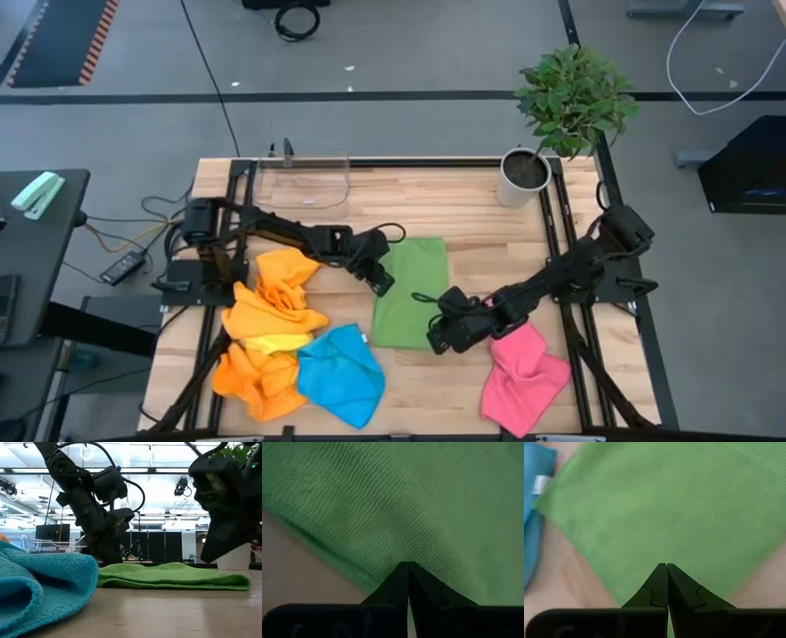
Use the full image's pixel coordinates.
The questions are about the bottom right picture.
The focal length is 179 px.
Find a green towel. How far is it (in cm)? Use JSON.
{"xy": [686, 504], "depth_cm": 13.9}
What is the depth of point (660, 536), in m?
0.143
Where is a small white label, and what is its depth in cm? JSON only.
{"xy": [541, 485], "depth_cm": 19.6}
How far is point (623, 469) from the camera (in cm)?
16.7
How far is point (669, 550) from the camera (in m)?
0.139
